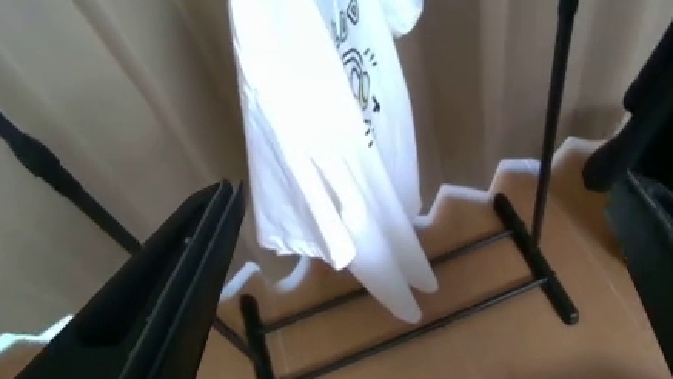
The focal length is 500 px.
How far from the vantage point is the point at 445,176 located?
1386mm

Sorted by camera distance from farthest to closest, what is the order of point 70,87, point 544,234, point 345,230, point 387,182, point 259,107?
point 544,234 → point 70,87 → point 387,182 → point 345,230 → point 259,107

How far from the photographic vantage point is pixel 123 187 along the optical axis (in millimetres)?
1068

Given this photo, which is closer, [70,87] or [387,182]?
[387,182]

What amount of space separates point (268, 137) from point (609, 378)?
995mm

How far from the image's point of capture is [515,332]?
1146mm

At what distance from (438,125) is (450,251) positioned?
33.5 cm

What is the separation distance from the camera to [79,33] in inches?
31.88

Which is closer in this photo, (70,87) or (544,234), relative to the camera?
(70,87)

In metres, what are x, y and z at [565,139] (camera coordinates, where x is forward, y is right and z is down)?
(1.381, 0.656, -0.143)

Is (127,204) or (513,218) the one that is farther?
(513,218)

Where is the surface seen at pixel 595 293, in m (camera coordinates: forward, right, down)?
(1.152, 0.631, 0.253)

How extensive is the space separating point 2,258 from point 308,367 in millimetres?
719

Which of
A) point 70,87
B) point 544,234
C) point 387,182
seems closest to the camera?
point 387,182

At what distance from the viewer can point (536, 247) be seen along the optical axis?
47.82 inches

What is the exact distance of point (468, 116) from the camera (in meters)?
1.164

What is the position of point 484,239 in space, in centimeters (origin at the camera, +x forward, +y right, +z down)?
(130.1, 39.6, 13.4)

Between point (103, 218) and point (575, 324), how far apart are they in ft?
3.289

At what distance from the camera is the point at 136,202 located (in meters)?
1.112

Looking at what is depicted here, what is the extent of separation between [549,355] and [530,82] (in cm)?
64.4

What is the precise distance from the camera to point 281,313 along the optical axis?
52.64 inches

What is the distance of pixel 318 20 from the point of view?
0.499 m

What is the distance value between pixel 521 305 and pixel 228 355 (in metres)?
0.749
